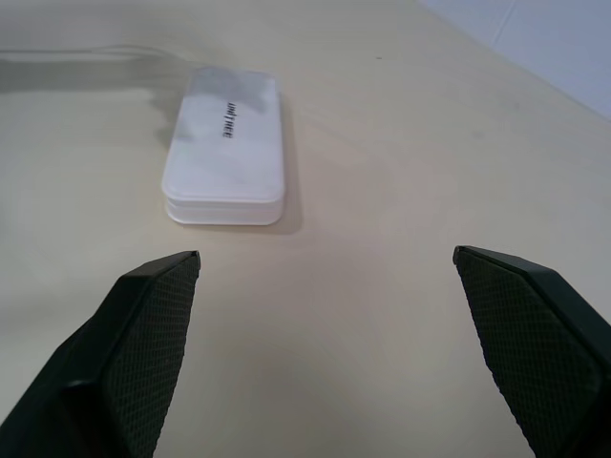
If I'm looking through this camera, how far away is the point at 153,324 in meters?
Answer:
0.07
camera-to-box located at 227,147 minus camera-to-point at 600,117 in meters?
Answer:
-0.21
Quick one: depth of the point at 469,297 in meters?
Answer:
0.10
